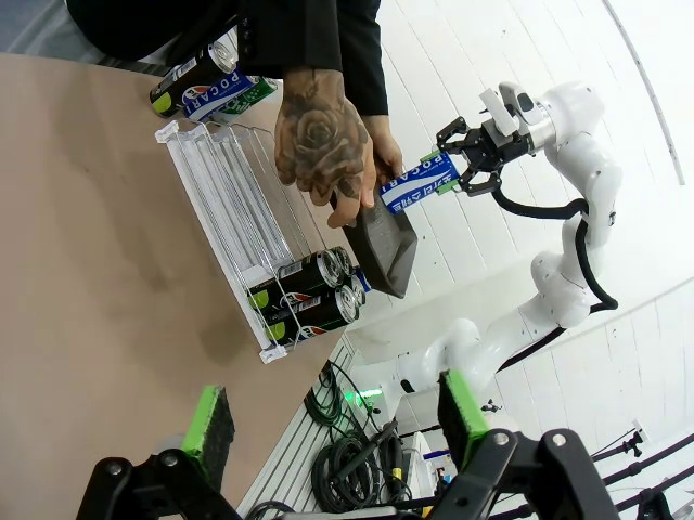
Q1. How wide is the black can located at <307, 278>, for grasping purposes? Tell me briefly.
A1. It's about 2.1 in across.

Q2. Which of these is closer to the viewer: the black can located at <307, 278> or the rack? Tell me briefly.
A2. Going with the black can.

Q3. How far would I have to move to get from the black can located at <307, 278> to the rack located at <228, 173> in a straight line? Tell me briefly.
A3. Just about 10.3 in.

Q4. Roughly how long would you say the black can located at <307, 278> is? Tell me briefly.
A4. close to 5.7 in

